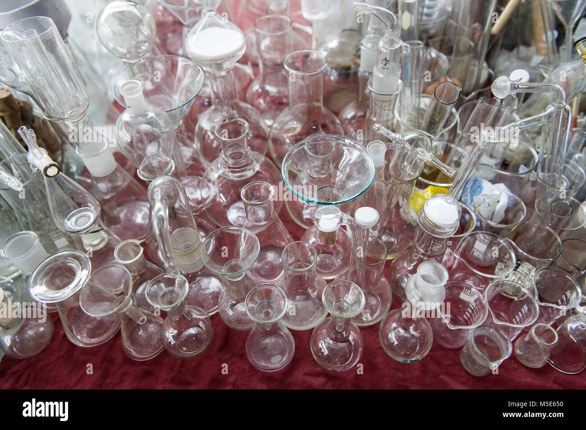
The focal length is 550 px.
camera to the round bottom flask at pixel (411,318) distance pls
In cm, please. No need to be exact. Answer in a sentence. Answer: Along the camera's viewing axis, the round bottom flask at pixel (411,318) is 58 cm out.
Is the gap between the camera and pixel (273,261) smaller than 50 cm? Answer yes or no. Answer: no
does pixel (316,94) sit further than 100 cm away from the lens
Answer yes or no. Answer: no
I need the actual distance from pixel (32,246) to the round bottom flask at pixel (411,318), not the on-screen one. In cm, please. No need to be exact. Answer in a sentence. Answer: Measured point to point, pixel (32,246) and the round bottom flask at pixel (411,318) are 42 cm apart.
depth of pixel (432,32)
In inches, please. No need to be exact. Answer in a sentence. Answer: Seen from the camera, pixel (432,32) lies at a depth of 31 in.
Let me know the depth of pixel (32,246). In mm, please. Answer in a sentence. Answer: In this image, the depth of pixel (32,246) is roughly 603 mm.
